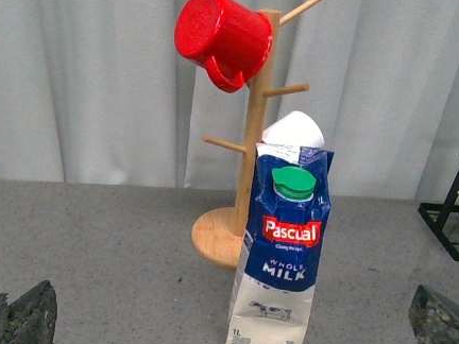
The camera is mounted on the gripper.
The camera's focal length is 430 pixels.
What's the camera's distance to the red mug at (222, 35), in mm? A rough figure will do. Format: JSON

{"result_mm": 373}

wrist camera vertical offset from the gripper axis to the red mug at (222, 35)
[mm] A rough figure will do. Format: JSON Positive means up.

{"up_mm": 22}

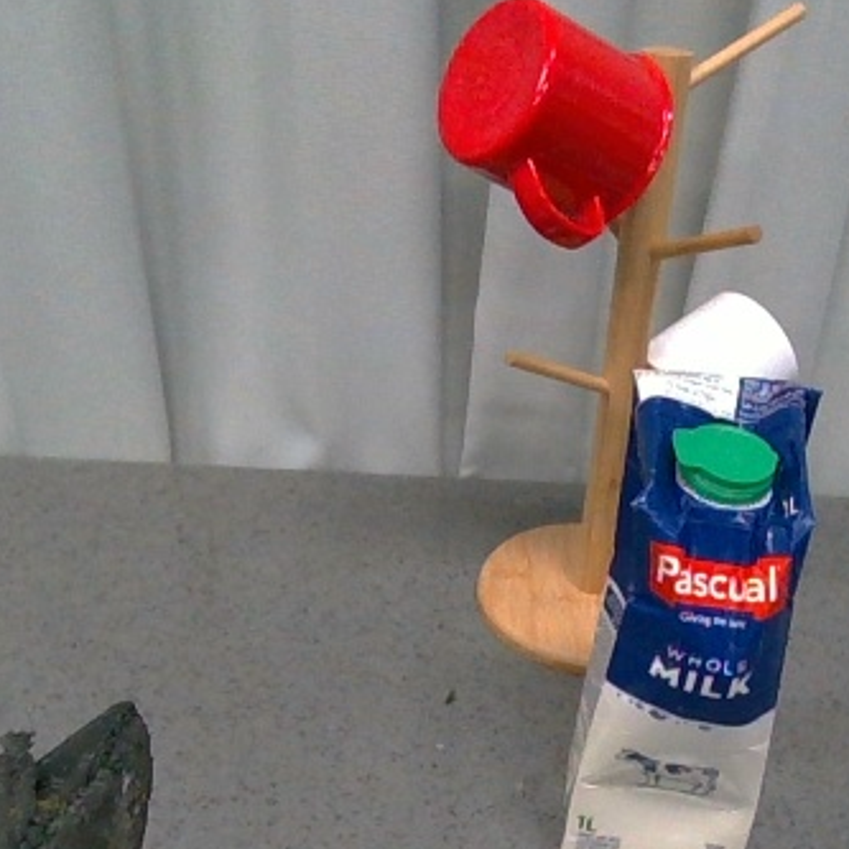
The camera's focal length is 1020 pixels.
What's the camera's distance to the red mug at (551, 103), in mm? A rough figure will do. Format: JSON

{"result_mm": 373}

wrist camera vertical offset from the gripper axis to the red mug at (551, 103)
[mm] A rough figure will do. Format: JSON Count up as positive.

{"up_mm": 25}

